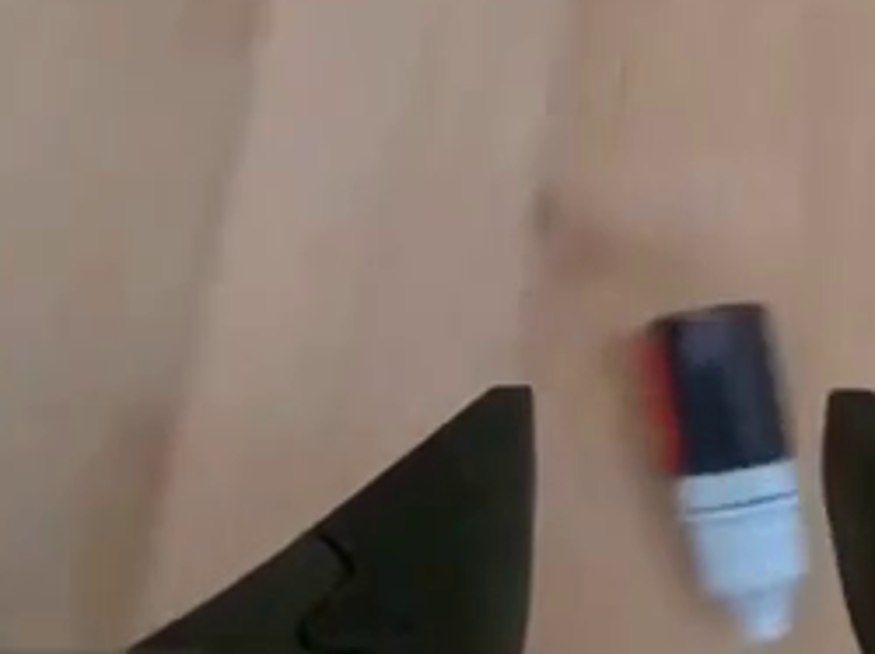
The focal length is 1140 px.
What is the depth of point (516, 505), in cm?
9.1
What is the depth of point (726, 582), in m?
0.167
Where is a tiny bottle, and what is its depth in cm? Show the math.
Pixel: (722, 456)
Endpoints: (699, 308), (759, 641)
Size in pixels = √((759 − 699)² + (641 − 308)²) = 338 px
Actual size ≈ 5.1 cm
Distance from the camera = focal length × actual size ÷ size in pixels = 1140 × 5.1 ÷ 338 = 17.2 cm
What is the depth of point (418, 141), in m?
0.176
